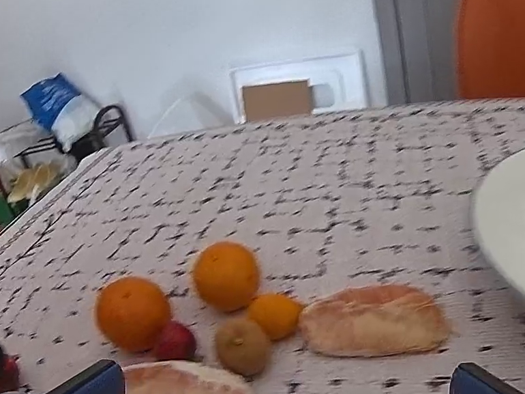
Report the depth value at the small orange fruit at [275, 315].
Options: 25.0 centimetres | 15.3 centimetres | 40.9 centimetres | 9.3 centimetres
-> 25.0 centimetres
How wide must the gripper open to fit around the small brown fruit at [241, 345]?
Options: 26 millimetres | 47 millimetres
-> 26 millimetres
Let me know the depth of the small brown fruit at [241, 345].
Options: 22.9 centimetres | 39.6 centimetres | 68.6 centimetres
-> 22.9 centimetres
